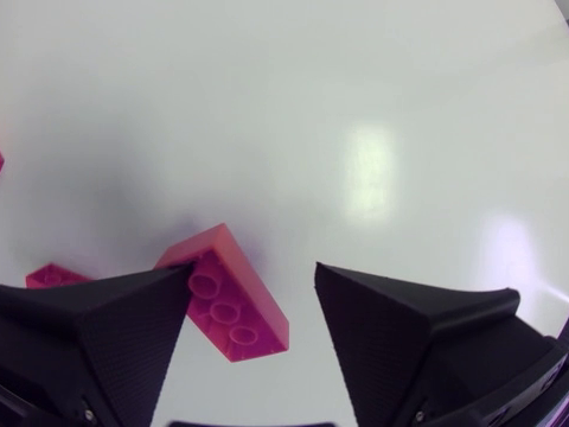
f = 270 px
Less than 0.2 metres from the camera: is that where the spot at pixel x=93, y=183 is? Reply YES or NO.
YES
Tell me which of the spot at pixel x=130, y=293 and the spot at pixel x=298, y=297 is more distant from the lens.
the spot at pixel x=298, y=297
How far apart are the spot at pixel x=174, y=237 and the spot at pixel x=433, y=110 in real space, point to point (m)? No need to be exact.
0.19 metres
